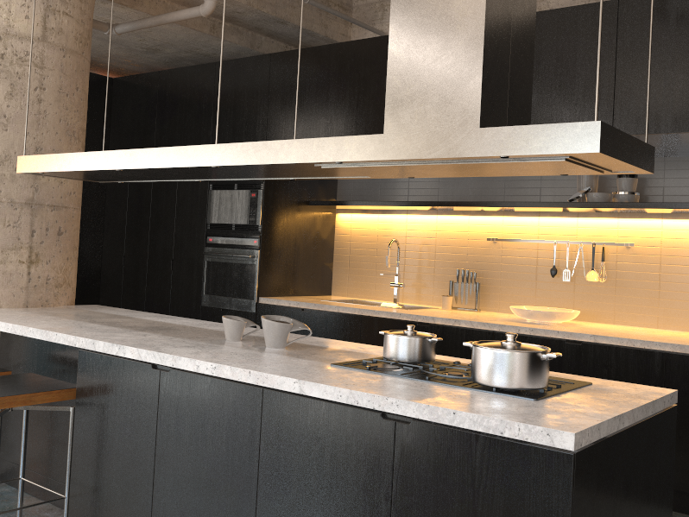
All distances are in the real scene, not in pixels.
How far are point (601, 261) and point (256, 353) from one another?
3479 millimetres

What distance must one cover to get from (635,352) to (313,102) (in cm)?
309

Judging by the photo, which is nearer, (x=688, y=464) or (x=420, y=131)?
(x=420, y=131)

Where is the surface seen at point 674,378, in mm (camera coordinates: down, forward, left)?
(686, 4432, -1891)

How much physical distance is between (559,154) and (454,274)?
4.25 meters

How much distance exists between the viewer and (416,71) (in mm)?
2629

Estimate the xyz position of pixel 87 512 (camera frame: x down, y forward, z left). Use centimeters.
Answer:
(105, 322, 107)

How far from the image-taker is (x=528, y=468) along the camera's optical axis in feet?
6.72

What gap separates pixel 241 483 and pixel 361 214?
4.57 meters

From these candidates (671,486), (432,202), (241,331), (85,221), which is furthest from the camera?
(85,221)

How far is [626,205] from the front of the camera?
5.21m

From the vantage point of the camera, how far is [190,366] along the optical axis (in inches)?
113

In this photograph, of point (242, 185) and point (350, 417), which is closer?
point (350, 417)

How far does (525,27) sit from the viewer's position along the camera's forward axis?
2716 millimetres

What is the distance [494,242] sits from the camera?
624 centimetres

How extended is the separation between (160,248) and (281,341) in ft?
13.9

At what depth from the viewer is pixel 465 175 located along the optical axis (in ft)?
9.52

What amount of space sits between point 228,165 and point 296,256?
12.3 ft

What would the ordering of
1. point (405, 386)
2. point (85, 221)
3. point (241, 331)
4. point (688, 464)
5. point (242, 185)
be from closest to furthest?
point (405, 386) < point (241, 331) < point (688, 464) < point (242, 185) < point (85, 221)

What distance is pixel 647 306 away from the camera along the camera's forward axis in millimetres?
5509

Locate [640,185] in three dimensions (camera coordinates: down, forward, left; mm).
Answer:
(-533, 5554, -2143)

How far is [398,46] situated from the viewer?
2.68 m

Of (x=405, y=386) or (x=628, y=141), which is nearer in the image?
(x=628, y=141)
